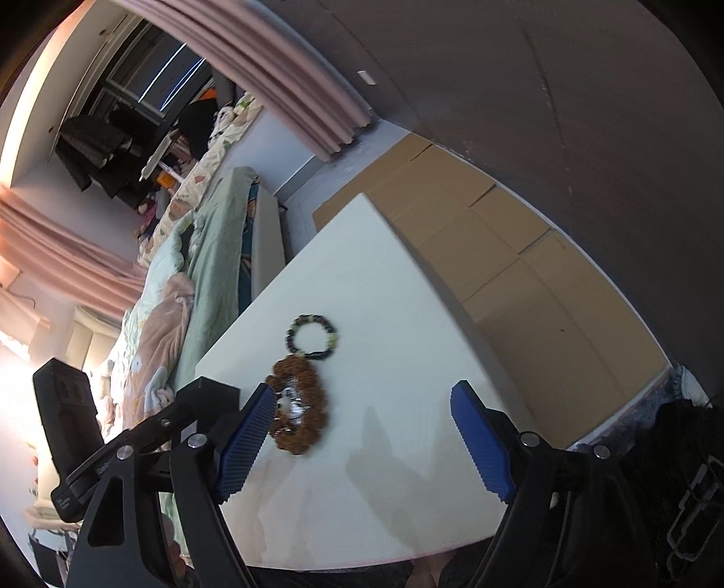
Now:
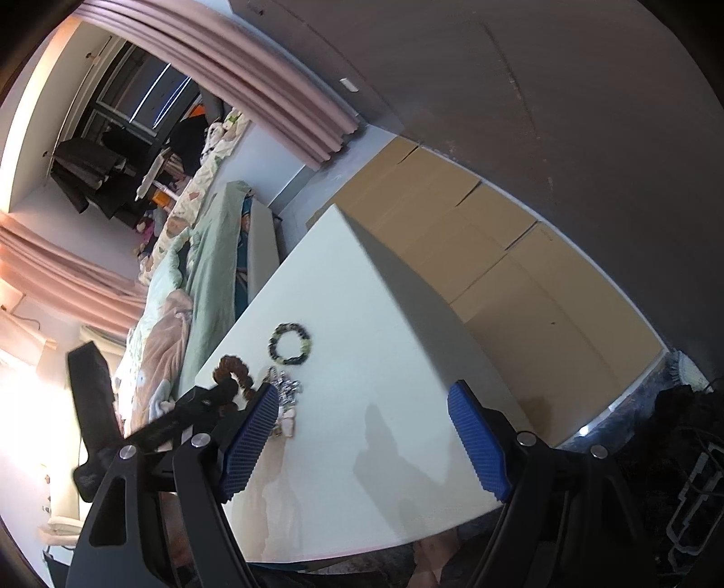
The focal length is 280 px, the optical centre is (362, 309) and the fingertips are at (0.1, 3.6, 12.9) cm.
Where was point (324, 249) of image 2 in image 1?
[351, 238]
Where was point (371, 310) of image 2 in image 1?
[409, 306]
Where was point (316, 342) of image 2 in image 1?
[343, 337]
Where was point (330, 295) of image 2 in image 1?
[359, 287]
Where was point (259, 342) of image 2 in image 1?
[277, 334]
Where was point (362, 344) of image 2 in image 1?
[399, 341]
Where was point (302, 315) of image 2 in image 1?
[325, 306]
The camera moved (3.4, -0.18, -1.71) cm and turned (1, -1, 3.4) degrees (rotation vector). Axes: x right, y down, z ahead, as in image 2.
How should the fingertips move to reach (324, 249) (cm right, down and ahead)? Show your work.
In image 1: (351, 238)
Lens distortion: small
With the camera's turn undone = (351, 238) rotated by (-1, 1, -3.4) degrees = (352, 244)
Parallax in x = 352 − 324 = 28 px
Pixels from centre = 352 − 362 = -10 px
Depth = (focal length × move right − pixels from centre × move ahead) ÷ parallax = (280 × 3.4 − (-10) × (-1.71)) ÷ 28 = (952 − 17.1) ÷ 28 = 934.9 ÷ 28 = 33.4 cm
Right of the camera ≈ -4.6 cm
Down from the camera ≈ -7.4 cm
From the fingertips = (right, down, depth) − fingertips = (-4.6, -7.4, 33.4) − (0.1, 3.6, 12.9) = (-4.7, -11.0, 20.5) cm
Between the fingers? no
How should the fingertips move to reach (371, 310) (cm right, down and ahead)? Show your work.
In image 1: (409, 306)
Lens distortion: small
With the camera's turn undone = (409, 306) rotated by (-1, 1, -3.4) degrees = (414, 308)
Parallax in x = 414 − 371 = 43 px
Pixels from centre = 414 − 362 = 52 px
Depth = (focal length × move right − pixels from centre × move ahead) ÷ parallax = (280 × 3.4 − 52 × (-1.71)) ÷ 43 = (952 − (-88.92)) ÷ 43 = 1040.92 ÷ 43 = 24.2 cm
Right of the camera = (x − centre x) × depth ÷ focal length = (371 − 362) × 24.2 ÷ 280 = 0.8 cm
Down from the camera = (y − centre y) × depth ÷ focal length = (310 − 309) × 24.2 ÷ 280 = 0.1 cm
From the fingertips = (right, down, depth) − fingertips = (0.8, 0.1, 24.2) − (0.1, 3.6, 12.9) = (0.7, -3.5, 11.3) cm
Between the fingers? no
